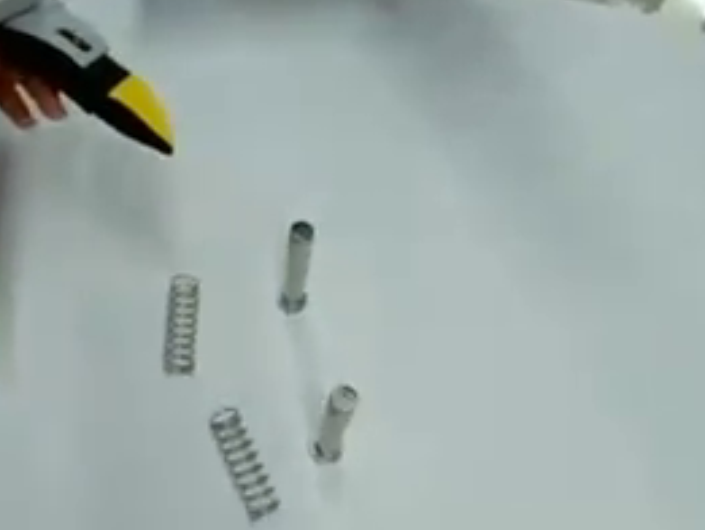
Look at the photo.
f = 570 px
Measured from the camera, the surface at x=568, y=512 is 26.1 centimeters away.
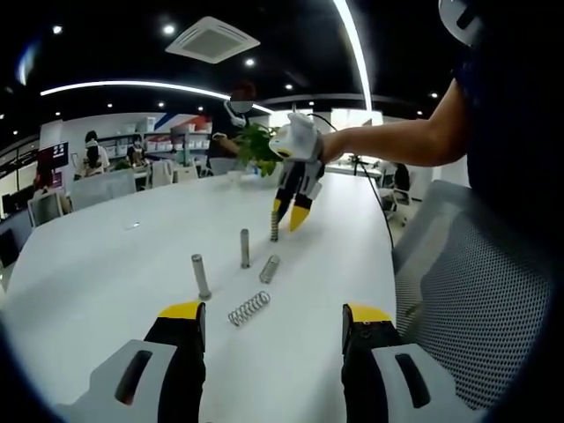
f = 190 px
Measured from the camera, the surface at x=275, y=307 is 19.1 centimeters away.
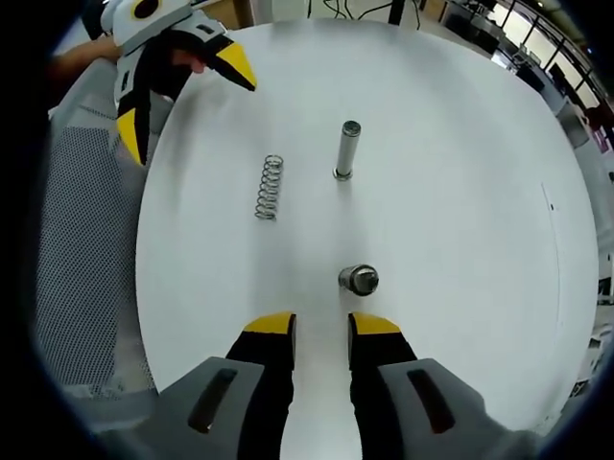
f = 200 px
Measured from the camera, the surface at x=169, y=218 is 16.0 centimeters away.
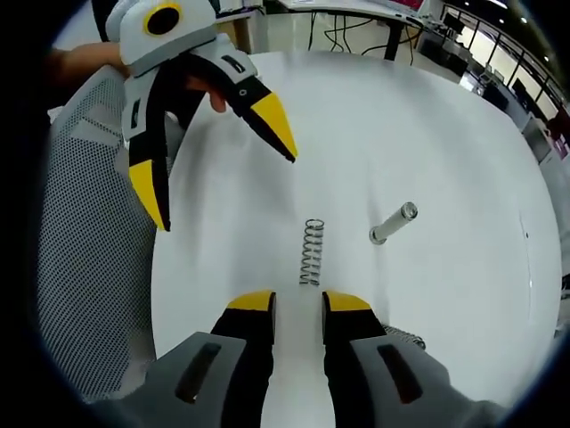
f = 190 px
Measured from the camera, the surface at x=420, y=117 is 22.5 centimeters away.
